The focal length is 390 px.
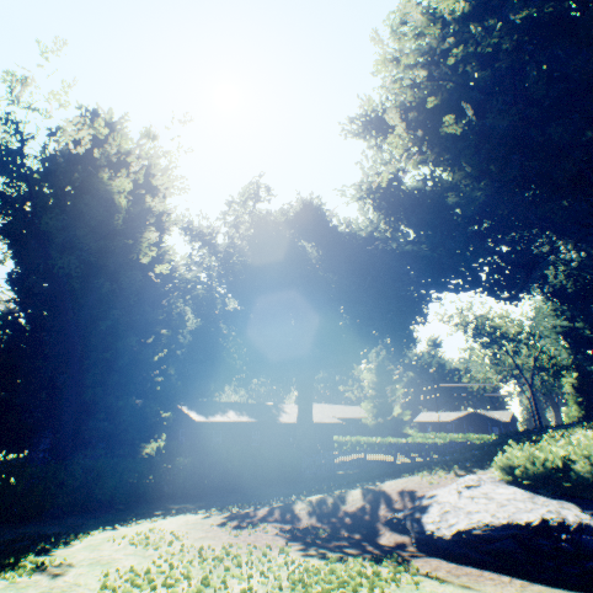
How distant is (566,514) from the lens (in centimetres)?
797

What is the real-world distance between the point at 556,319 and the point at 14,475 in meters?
40.0

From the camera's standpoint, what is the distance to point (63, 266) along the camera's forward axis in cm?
1953

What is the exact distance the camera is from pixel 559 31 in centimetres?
1709

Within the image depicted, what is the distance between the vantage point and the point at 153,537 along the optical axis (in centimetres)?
922

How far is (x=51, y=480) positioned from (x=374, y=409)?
201ft

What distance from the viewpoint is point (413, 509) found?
384 inches

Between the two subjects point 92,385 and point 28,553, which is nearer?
point 28,553

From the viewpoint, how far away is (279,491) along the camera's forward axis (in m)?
21.5

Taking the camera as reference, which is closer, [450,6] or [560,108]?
[450,6]

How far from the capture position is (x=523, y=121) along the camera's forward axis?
2047 cm

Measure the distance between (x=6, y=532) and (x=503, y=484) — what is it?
1478 cm

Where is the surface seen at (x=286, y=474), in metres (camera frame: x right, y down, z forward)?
(-0.76, 10.87, 24.93)

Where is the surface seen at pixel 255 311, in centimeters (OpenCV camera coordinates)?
(-417, 139, 3842)

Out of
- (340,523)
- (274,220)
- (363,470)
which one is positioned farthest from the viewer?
(274,220)

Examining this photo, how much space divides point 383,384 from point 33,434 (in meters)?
59.1

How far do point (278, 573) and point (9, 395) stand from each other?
56.4 ft

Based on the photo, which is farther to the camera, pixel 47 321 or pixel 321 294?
pixel 321 294

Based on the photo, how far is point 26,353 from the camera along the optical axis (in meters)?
20.2

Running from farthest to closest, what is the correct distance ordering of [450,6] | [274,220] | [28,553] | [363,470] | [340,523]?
[274,220], [363,470], [450,6], [340,523], [28,553]

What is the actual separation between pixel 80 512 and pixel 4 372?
8603 mm

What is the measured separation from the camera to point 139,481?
1826 cm

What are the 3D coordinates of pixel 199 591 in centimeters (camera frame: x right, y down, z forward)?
(-151, 450, 622)
